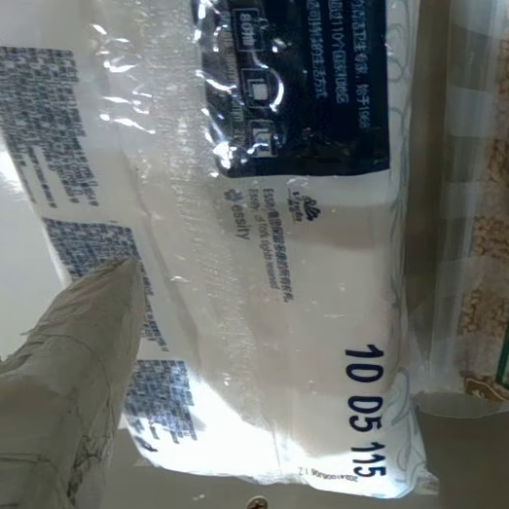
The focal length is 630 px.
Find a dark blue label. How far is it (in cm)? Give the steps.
Location: (286, 17)
Endpoints: (204, 70), (385, 65)
Size in pixels = sqrt((385 - 204)**2 + (70 - 65)**2) = 181 px
Real size ~ 3.4 cm
Distance = focal length * real size / size in pixels = 630 * 3.4 / 181 = 11.8 cm
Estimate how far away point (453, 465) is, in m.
0.227
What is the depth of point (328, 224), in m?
0.136
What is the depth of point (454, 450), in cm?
23.1
